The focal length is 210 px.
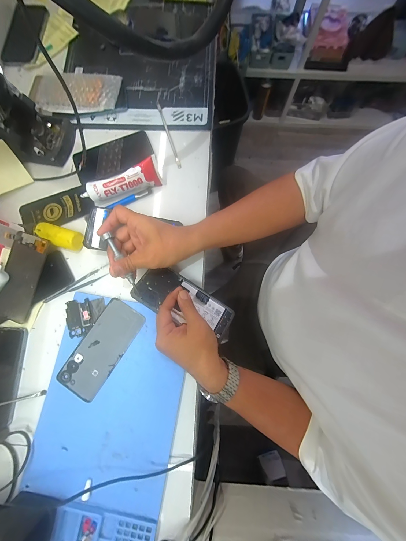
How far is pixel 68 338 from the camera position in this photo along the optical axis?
1.196ft

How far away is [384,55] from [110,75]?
1.375 m

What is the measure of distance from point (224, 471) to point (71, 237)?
1175 mm

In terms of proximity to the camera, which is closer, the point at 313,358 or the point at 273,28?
the point at 313,358

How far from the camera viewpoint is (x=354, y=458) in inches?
8.46

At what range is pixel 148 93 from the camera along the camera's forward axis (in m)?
0.470

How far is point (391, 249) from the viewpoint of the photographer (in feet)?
0.656

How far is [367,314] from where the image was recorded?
0.208m

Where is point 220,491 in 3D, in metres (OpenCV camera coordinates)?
(0.033, 0.415, 0.394)

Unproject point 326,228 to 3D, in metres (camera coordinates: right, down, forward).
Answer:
(0.190, -0.065, 0.324)

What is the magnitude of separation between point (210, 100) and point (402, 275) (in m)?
0.493

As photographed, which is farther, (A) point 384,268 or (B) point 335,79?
(B) point 335,79

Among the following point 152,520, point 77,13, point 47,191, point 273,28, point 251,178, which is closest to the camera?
point 77,13

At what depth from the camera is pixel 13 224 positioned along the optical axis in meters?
0.397

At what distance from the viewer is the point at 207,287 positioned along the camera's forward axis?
119.8cm

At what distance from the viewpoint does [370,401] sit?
19.2 cm

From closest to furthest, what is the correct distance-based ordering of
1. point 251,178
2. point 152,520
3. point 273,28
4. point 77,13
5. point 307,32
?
point 77,13 → point 152,520 → point 251,178 → point 273,28 → point 307,32

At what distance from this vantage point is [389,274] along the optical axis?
0.640ft

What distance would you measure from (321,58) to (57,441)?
1.723 metres

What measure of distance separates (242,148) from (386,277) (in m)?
1.341

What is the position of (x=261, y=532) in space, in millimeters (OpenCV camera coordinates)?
(91, 412, 330)

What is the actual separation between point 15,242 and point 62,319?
162mm
